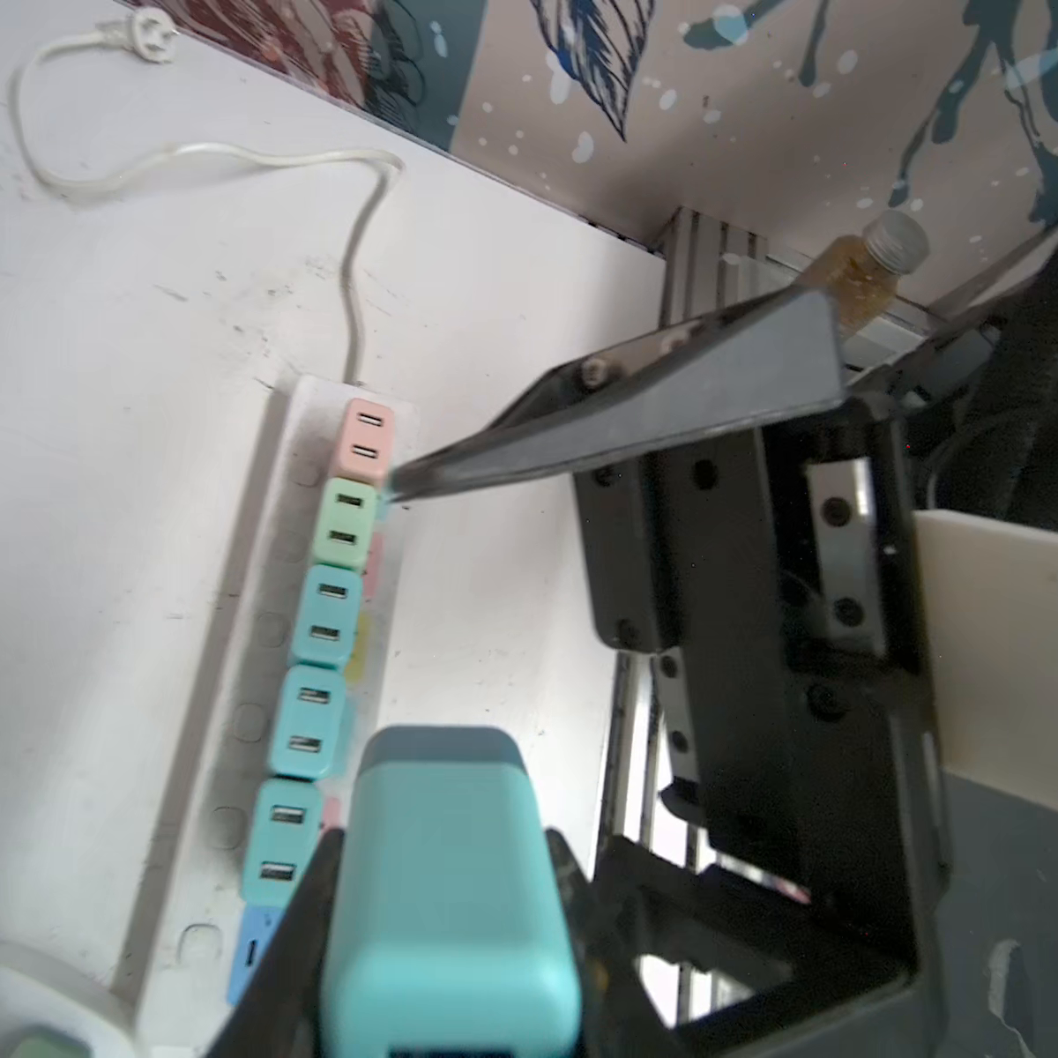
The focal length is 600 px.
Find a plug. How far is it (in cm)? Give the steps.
Position in the image: (450, 897)
Edge pixels: (335, 892), (558, 892)
Apparent span = 558 - 335 = 223 px
Physical span ≈ 2.5 cm
Distance = focal length * physical span / apparent span = 600 * 2.5 / 223 = 6.7 cm
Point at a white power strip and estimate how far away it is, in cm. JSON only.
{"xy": [275, 549], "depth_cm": 31.5}
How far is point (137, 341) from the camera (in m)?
0.366
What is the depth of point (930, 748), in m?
0.121
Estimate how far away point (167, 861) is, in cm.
27.8
